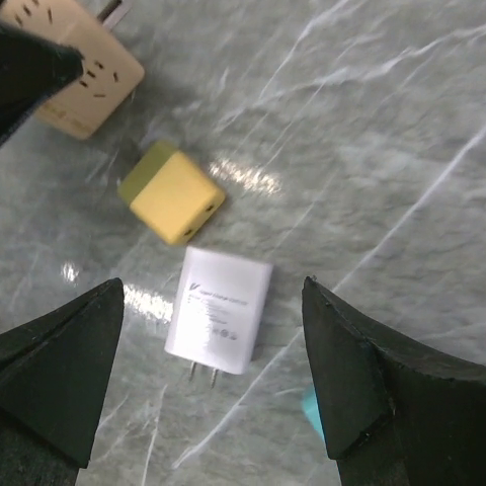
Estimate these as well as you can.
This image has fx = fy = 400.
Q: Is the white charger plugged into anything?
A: No, its prongs are exposed and it is lying loose on the surface.
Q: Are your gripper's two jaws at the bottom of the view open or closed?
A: Open
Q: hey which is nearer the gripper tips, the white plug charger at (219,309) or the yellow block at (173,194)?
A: white plug charger
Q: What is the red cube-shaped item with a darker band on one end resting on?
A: The cube-shaped item is yellow, not red, and it is resting on a grey marble-patterned surface.
